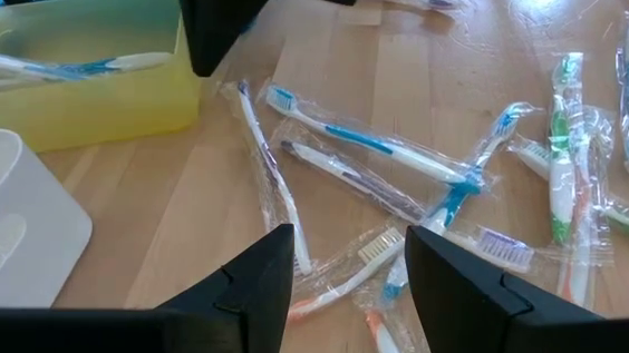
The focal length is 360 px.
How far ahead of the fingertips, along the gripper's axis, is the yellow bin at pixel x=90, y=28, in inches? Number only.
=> 10.4
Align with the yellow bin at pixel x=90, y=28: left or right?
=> left
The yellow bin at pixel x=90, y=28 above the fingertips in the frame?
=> yes
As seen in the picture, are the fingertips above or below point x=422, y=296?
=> above
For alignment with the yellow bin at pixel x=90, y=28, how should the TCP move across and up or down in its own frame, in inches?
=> 8.7 left / 2.9 up
